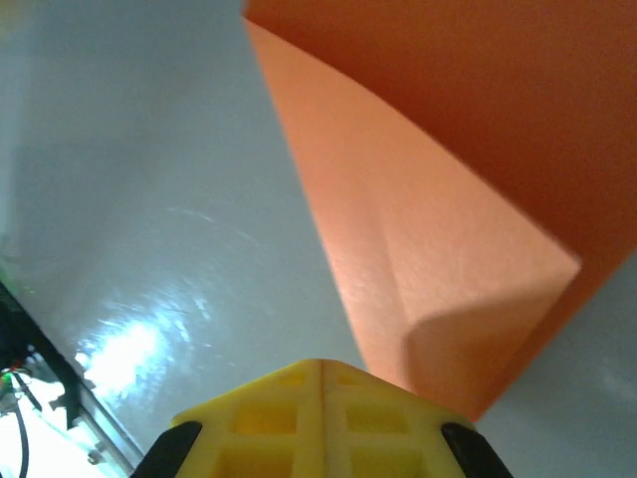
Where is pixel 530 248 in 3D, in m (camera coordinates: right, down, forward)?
(0.043, 0.002, 0.077)

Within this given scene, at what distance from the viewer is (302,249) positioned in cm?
11.4

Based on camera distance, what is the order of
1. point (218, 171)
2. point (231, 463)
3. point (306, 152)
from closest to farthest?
point (231, 463)
point (306, 152)
point (218, 171)

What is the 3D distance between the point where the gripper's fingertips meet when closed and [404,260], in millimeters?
35

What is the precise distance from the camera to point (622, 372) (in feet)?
0.246

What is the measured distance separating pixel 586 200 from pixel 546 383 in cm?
4.1

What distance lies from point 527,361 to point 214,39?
0.114 metres

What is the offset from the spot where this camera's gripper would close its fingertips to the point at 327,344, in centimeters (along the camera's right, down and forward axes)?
(0.2, -0.2, 2.6)

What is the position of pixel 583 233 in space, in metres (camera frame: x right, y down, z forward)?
(0.049, -0.001, 0.071)

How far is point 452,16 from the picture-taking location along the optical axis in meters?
0.073

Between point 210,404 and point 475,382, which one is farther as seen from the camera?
point 475,382

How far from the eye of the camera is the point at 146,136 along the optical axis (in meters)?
0.140

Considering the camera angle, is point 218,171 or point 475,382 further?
point 218,171

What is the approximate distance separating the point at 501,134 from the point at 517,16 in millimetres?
20

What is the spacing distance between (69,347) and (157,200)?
0.185 metres

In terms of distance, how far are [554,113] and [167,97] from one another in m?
0.111

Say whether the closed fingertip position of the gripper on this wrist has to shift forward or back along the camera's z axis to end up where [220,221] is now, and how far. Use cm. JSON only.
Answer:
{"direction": "forward", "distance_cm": 3.7}

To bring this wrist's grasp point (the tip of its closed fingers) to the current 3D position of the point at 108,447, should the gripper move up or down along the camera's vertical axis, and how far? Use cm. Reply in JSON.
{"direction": "down", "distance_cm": 11.8}

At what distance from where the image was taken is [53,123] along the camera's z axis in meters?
0.180

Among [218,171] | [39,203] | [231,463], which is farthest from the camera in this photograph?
[39,203]

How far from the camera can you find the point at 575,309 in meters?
0.076

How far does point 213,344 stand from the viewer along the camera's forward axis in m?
0.158

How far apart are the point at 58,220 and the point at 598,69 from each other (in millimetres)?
238

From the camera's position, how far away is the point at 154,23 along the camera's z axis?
0.394 feet

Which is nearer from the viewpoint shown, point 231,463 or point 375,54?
point 231,463

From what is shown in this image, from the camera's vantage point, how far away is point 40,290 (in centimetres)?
26.5

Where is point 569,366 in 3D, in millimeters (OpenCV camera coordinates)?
(52, 27, 80)
